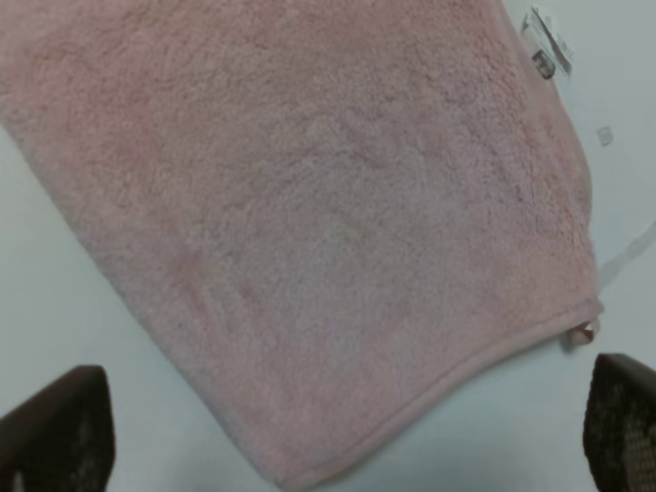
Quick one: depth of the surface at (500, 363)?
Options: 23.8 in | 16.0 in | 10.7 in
10.7 in
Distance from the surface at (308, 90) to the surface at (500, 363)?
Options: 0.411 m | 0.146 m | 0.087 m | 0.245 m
0.146 m
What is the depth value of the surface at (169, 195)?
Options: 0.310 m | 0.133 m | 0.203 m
0.203 m
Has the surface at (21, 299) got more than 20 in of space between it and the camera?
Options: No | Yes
No
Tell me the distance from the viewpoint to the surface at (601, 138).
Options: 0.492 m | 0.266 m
0.266 m
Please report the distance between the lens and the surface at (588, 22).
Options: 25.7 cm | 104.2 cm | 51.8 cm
25.7 cm
